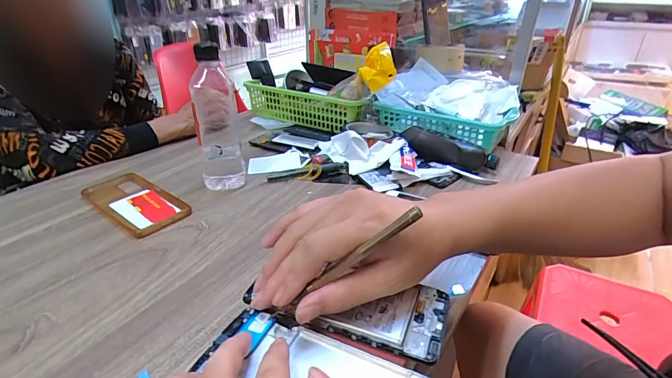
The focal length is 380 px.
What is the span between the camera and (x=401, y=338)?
0.27 m

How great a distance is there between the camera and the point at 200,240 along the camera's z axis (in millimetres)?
444

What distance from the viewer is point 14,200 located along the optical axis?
526 mm

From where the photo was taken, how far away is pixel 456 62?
0.73 metres

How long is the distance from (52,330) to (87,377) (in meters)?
0.07

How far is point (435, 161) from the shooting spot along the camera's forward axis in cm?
58.4

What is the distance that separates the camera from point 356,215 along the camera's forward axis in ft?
0.90

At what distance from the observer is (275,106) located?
774 millimetres

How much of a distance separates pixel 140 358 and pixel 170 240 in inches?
6.25

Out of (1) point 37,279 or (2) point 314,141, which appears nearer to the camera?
(1) point 37,279

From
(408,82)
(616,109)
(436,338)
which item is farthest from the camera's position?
(616,109)

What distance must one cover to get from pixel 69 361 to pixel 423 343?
10.99 inches

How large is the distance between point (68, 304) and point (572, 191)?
476mm

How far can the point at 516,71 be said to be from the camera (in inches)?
26.27

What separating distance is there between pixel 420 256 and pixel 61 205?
0.49m

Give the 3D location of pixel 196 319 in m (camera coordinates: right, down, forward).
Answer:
(-0.125, 0.117, 0.343)

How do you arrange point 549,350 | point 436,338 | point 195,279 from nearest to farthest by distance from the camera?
point 436,338 → point 195,279 → point 549,350

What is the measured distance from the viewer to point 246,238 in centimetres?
44.9

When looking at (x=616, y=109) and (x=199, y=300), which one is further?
(x=616, y=109)

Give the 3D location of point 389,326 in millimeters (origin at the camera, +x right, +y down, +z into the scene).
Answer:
(39, 100, 279)

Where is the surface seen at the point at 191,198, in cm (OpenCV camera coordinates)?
(-19.9, 1.3, 52.4)

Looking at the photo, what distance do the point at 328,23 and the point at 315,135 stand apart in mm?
307
